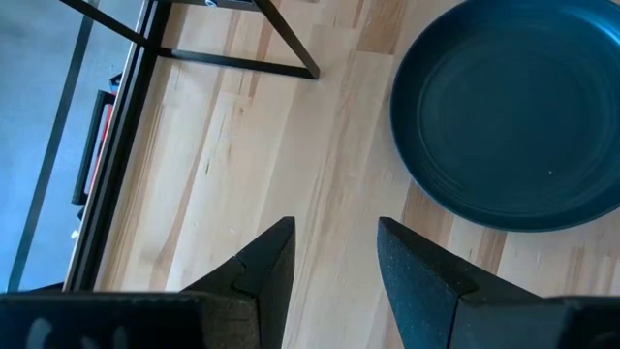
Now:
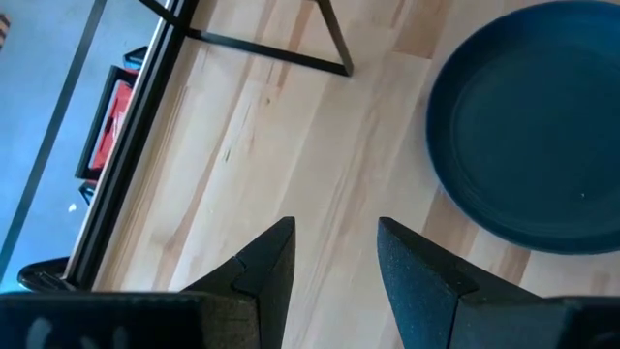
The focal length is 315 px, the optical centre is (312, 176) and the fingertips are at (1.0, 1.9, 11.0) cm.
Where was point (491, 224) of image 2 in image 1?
[467, 211]
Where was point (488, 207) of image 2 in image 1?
[462, 195]
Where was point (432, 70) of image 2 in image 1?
[395, 64]
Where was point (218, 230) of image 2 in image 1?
[204, 241]
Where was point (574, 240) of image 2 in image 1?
[547, 218]
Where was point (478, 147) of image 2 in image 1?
[445, 137]
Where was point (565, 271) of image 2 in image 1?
[542, 249]
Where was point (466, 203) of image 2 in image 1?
[440, 193]
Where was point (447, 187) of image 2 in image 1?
[418, 179]
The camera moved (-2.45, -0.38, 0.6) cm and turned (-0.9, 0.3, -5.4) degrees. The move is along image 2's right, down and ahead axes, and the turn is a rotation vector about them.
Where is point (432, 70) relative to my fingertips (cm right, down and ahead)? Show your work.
Match in image 1: (395, 64)
Lens distortion: small
Without the rotation = (395, 64) rotated by (0.9, -0.3, 5.4) degrees = (404, 67)
Disparity in x = 404 - 432 = -28 px
Pixels from centre = 404 - 312 = 92 px
Depth = (focal length * move right - pixels from centre * move ahead) / disparity = (315 * (-2.45) - 92 * 0.6) / (-28) = (-771.75 - 55.2) / (-28) = -826.95 / (-28) = 29.5 cm
Right of the camera: about 11.4 cm
Down from the camera: about -10.1 cm
From the fingertips = (right, down, depth) - fingertips = (11.4, -10.1, 29.5) - (1.0, 1.9, 11.0) = (10.4, -12.0, 18.5) cm
Between the fingers? no
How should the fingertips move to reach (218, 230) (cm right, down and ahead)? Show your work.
Match in image 1: (204, 241)
Lens distortion: small
Without the rotation = (204, 241) rotated by (0.9, -0.3, 5.4) degrees = (197, 225)
Disparity in x = 197 - 218 = -21 px
Pixels from centre = 197 - 312 = -115 px
Depth = (focal length * move right - pixels from centre * move ahead) / disparity = (315 * (-2.45) - (-115) * 0.6) / (-21) = (-771.75 - (-69)) / (-21) = -702.75 / (-21) = 33.5 cm
Right of the camera = (x - centre x) * depth / focal length = (218 - 312) * 33.5 / 315 = -10.0 cm
Down from the camera = (y - centre y) * depth / focal length = (230 - 176) * 33.5 / 315 = 5.7 cm
From the fingertips = (right, down, depth) - fingertips = (-10.0, 5.7, 33.5) - (1.0, 1.9, 11.0) = (-11.0, 3.8, 22.5) cm
Between the fingers? no
